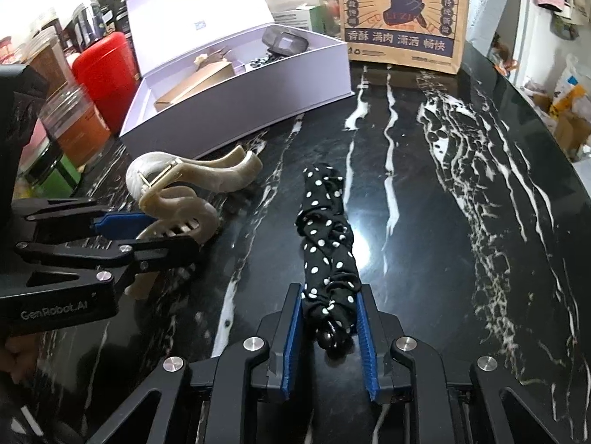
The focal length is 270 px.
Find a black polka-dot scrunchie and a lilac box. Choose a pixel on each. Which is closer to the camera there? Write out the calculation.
Black polka-dot scrunchie: at (331, 284), depth ≈ 11.1 cm
Lilac box: at (212, 17), depth ≈ 30.2 cm
Compare the depths: 11.1 < 30.2
Closer: black polka-dot scrunchie
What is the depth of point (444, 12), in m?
0.22
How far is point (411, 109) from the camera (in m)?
0.23
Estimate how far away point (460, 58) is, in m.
0.26
